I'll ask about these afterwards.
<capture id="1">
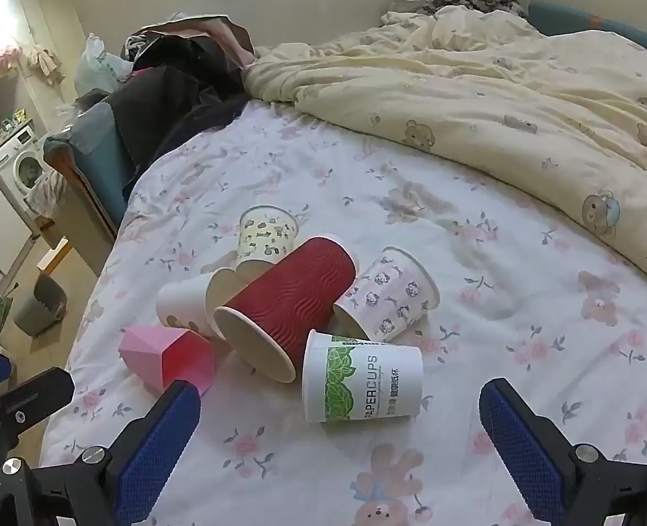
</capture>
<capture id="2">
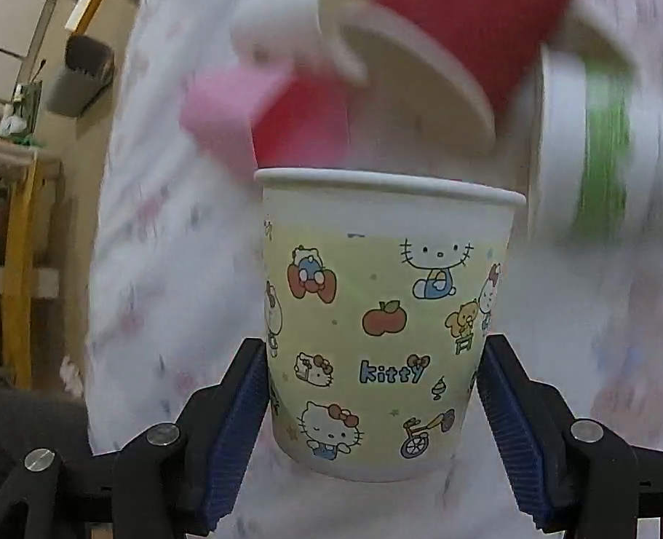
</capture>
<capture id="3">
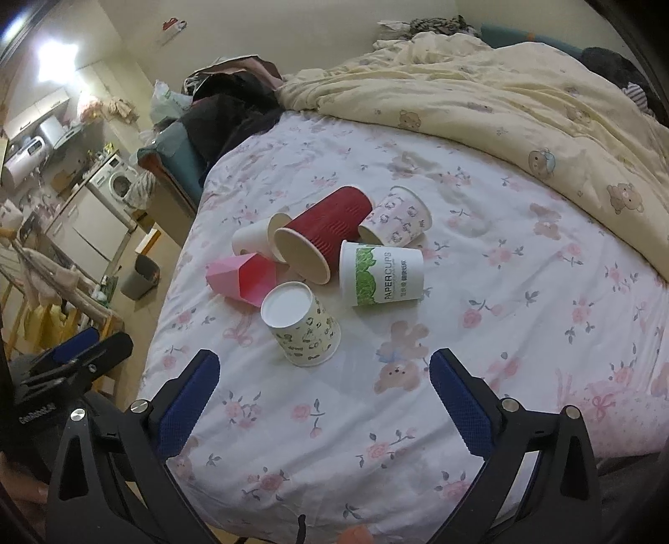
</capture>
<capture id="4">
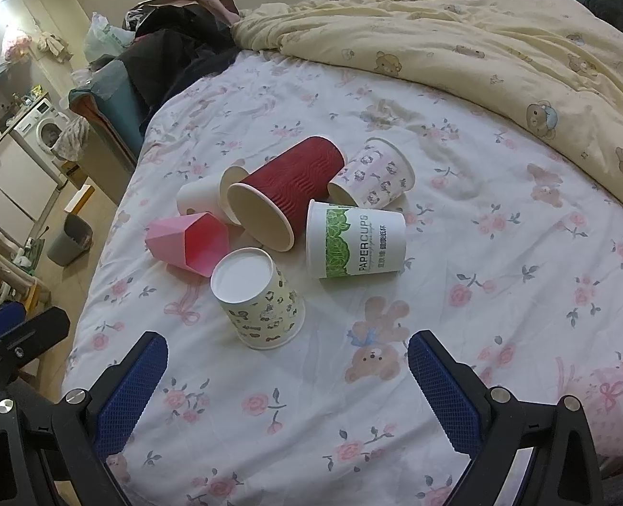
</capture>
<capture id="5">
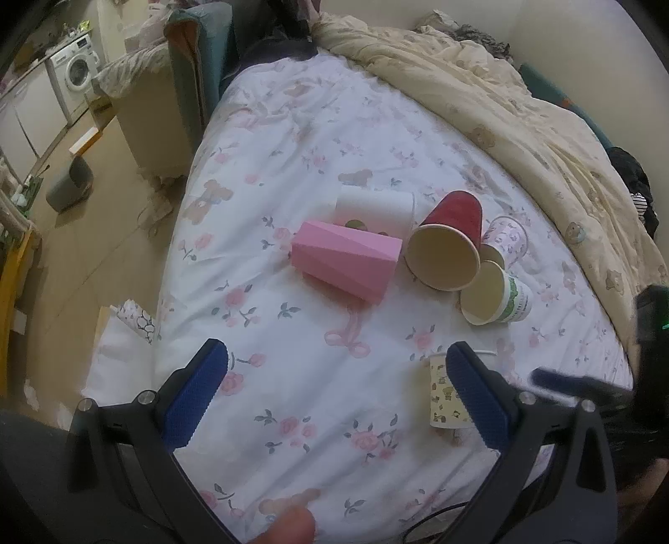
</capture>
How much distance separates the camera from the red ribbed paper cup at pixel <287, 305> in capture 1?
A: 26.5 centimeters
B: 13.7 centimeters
A
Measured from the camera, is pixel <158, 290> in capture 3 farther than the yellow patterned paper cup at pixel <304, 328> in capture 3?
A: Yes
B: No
A
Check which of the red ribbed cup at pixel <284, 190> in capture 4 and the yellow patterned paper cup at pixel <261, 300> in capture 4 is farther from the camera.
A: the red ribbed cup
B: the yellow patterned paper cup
A
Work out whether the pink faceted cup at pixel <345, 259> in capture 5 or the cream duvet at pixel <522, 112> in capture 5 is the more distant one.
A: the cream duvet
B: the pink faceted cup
A
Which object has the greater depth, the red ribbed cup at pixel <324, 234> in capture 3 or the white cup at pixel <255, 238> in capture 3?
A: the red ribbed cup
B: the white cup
B
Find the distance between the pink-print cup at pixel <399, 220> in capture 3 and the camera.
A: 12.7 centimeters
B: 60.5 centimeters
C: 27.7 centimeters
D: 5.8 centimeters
C
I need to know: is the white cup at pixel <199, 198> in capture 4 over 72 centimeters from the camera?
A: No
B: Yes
A
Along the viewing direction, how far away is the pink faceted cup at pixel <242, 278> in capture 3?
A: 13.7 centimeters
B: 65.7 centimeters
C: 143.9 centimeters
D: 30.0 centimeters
D
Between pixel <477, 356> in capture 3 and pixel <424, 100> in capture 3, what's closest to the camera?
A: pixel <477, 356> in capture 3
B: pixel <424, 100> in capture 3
A
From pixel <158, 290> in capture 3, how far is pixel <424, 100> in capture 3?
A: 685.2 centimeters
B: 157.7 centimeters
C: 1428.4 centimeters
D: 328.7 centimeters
B
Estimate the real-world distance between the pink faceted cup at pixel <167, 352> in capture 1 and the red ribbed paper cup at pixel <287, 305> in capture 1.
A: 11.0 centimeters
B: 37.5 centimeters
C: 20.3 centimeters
A
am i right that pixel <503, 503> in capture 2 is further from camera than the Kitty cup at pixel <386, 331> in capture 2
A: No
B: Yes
B
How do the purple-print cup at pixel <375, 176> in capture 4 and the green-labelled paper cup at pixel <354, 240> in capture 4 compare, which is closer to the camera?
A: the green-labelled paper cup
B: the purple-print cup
A
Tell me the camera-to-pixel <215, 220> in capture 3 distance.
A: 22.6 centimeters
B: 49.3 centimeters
B
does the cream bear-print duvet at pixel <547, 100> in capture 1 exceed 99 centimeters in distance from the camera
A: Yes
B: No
B
